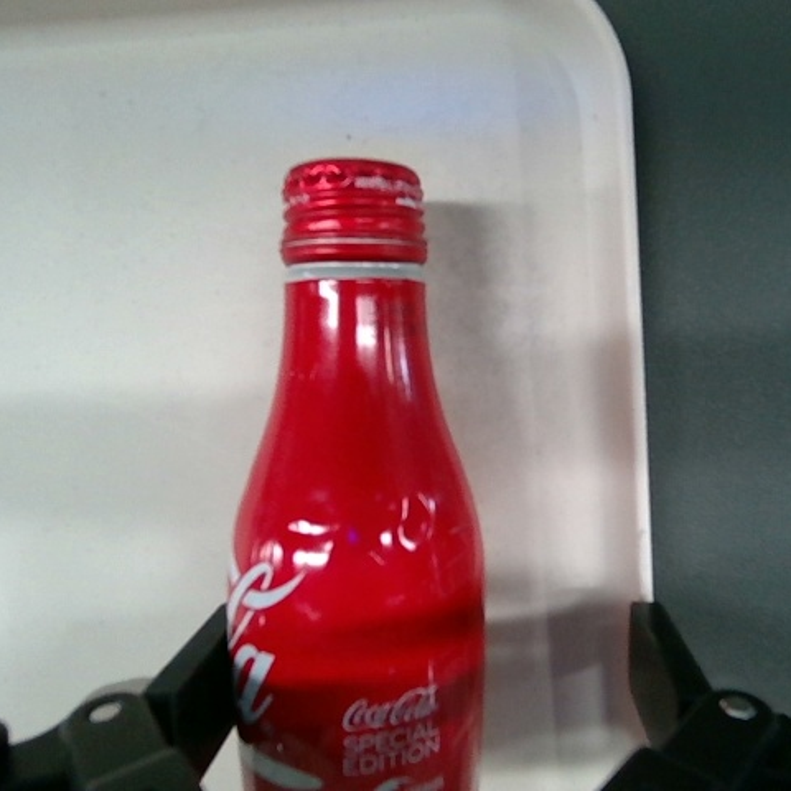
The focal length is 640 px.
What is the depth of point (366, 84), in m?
0.152
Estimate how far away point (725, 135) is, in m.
0.155
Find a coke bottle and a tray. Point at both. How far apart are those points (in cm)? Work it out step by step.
Coke bottle: pixel (361, 544), depth ≈ 11.1 cm
Tray: pixel (107, 248), depth ≈ 15.5 cm
Difference across the image ≈ 9.4 cm
Depth difference = 15.5 - 11.1 = 4.4 cm
Distance = sqrt(difference across the image^2 + depth difference^2) = sqrt(9.4^2 + 4.4^2) = 10.4 cm
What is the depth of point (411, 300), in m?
0.123
